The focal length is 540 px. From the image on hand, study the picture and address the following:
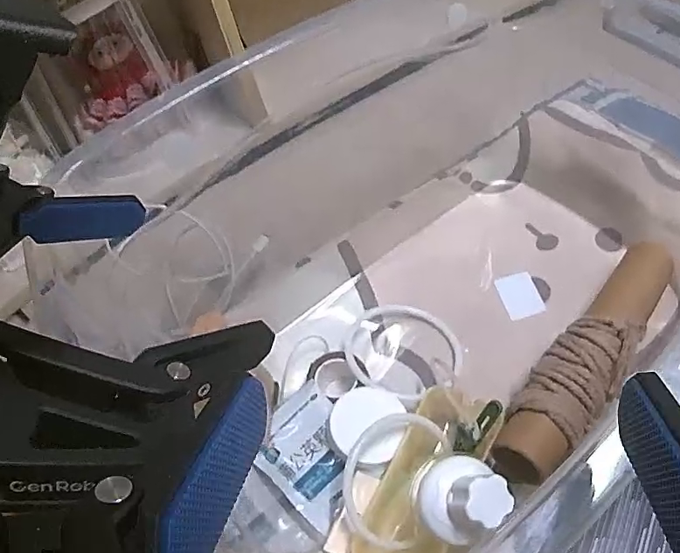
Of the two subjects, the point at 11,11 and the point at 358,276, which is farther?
the point at 358,276

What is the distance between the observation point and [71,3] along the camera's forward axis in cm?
43.1

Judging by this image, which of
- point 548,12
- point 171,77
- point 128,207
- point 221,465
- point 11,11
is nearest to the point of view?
point 11,11

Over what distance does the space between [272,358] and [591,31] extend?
12.75 inches

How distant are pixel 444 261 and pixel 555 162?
0.473 feet

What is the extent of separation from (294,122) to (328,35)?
56mm

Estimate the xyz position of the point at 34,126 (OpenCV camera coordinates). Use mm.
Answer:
(-352, -156, 521)

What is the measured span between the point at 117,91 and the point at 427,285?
0.418 meters

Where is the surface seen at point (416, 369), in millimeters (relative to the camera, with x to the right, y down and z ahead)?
(51, 64, 365)

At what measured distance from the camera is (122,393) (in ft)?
0.425

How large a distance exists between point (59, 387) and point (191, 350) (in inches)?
1.62

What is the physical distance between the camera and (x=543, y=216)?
428 millimetres

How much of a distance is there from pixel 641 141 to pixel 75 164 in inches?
17.59

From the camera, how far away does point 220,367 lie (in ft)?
0.523

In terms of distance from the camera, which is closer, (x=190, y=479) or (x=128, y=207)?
(x=190, y=479)

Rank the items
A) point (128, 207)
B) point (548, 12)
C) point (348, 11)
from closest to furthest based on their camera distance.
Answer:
point (128, 207), point (348, 11), point (548, 12)

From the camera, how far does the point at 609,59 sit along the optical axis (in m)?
0.318

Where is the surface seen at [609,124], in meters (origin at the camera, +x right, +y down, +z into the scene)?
(0.248, -0.141, 0.443)

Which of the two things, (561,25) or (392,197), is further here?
(392,197)

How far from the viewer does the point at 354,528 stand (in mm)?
282

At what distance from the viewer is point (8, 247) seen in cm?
16.8

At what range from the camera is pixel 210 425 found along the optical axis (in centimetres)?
10.0

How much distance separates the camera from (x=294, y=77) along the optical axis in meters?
0.287
